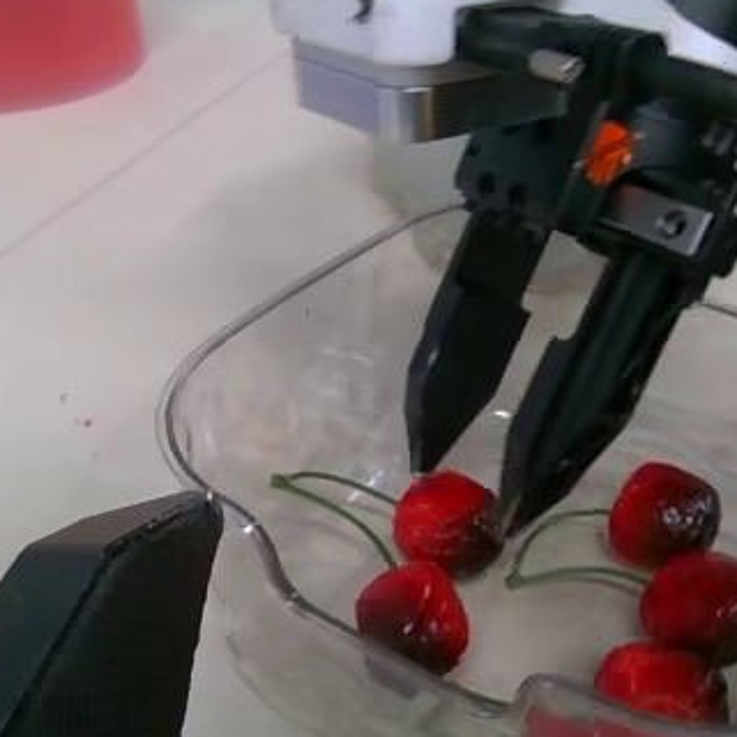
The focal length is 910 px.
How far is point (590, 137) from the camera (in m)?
0.175
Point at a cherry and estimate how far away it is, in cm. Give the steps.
Position in the image: (664, 514)
Edges: (617, 497), (710, 544)
Span in the image = √((710 − 617)² + (544 − 497)²) = 104 px
Physical span ≈ 2.8 cm
Depth = focal length × physical span ÷ span in the image = 910 × 2.8 ÷ 104 = 24.5 cm
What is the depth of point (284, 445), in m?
0.277
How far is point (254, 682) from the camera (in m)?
0.218
